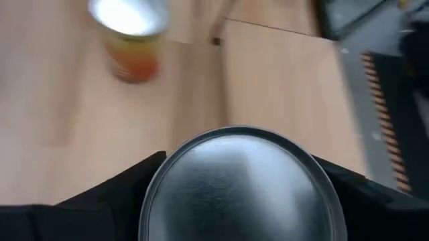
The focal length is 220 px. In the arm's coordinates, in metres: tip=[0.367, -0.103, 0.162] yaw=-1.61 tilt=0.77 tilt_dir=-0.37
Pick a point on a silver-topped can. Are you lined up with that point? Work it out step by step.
Silver-topped can: at (242, 187)
Where the gripper would land if lowered straight down: (234, 158)
Gap right in the picture ≈ -0.007 m, ignoring height (the point only appears right of the landing spot because of the viewpoint)
Gap up in the picture ≈ -0.015 m
Picture right, in the arm's axes = (cos(yaw), sin(yaw)) = (cos(-1.61), sin(-1.61)) = (-0.039, -0.999)
Picture up, in the arm's axes = (-sin(yaw), cos(yaw)) = (0.999, -0.039)
Move = gap right × picture right + gap up × picture up = -0.007 × (-0.039, -0.999) + (-0.015) × (0.999, -0.039) = (-0.015, 0.008) m
Target = tip + move = (0.367, -0.103) + (-0.015, 0.008) = (0.352, -0.095) m
Length of the move = √((-0.015)² + 0.008²) = 0.017 m
Lined up (within 0.02 m)? 0.017 < 0.02, so yes
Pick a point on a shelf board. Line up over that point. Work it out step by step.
Shelf board: at (281, 88)
Where the gripper would land if lowered straight down: (234, 158)
Gap right in the picture ≈ 0.120 m
Gap up in the picture ≈ 0.123 m
Picture right, in the arm's axes = (cos(yaw), sin(yaw)) = (cos(-1.61), sin(-1.61)) = (-0.039, -0.999)
Picture up, in the arm's axes = (-sin(yaw), cos(yaw)) = (0.999, -0.039)
Move = gap right × picture right + gap up × picture up = 0.120 × (-0.039, -0.999) + 0.123 × (0.999, -0.039) = (0.118, -0.125) m
Target = tip + move = (0.367, -0.103) + (0.118, -0.125) = (0.485, -0.228) m
Length of the move = √(0.118² + (-0.125)²) = 0.172 m
Lined up already (within 0.02 m)? 0.172 ≥ 0.02, so no
